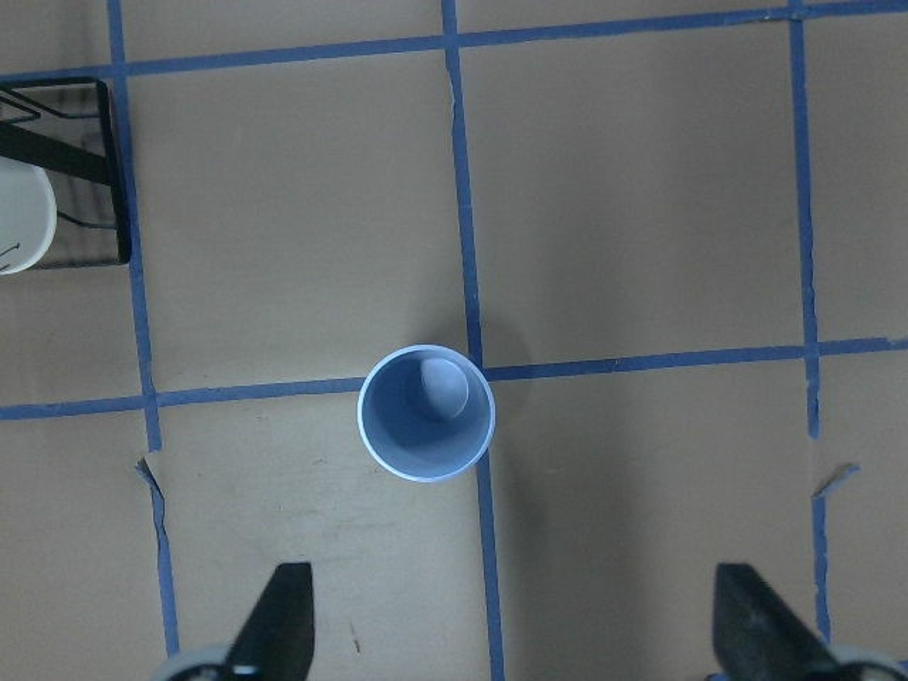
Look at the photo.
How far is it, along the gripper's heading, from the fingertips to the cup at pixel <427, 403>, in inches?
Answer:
12.5 inches
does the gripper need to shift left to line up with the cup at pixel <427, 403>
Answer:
yes
